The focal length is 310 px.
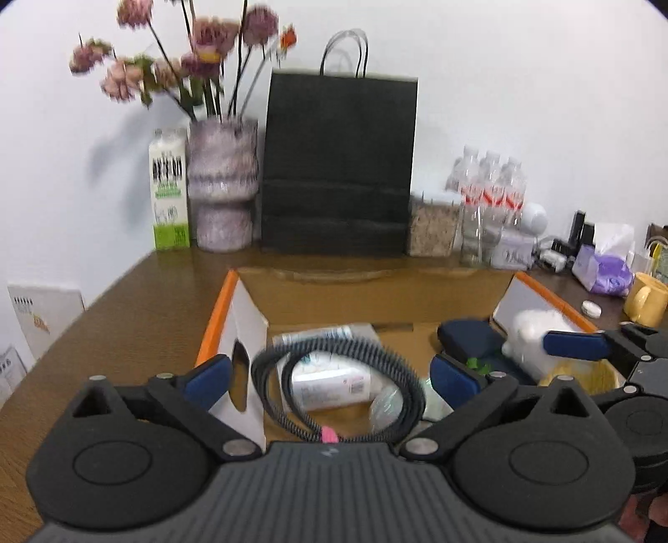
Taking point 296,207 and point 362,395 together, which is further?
point 296,207

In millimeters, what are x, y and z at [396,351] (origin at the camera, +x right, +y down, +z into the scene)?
(66, 72, 304)

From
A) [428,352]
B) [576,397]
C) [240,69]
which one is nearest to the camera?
[576,397]

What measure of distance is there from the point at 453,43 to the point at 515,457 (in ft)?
2.407

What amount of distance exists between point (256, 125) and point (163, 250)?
29.0 cm

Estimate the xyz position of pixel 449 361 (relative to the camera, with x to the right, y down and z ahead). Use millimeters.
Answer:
(51, 36, 127)

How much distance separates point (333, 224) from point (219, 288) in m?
0.224

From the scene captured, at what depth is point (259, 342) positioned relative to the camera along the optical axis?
0.906 ft

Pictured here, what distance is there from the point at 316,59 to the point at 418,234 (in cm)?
40.0

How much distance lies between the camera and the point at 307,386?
0.672 ft

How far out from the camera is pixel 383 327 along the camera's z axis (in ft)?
1.112

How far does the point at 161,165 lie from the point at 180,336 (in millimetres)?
352

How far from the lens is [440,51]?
49.8 cm

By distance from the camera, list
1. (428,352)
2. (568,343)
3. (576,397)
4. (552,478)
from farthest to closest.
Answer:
(428,352), (568,343), (576,397), (552,478)

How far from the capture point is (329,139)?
0.480 meters

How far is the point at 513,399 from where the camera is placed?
0.081 meters

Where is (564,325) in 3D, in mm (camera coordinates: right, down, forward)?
(197, 39, 208)

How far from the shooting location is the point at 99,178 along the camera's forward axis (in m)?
0.561

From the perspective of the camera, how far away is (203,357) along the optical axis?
168 millimetres

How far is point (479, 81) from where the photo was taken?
524 mm

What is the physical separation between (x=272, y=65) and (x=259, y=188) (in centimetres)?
25.7

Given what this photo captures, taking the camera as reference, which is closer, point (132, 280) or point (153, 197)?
point (132, 280)

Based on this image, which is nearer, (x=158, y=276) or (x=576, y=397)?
(x=576, y=397)
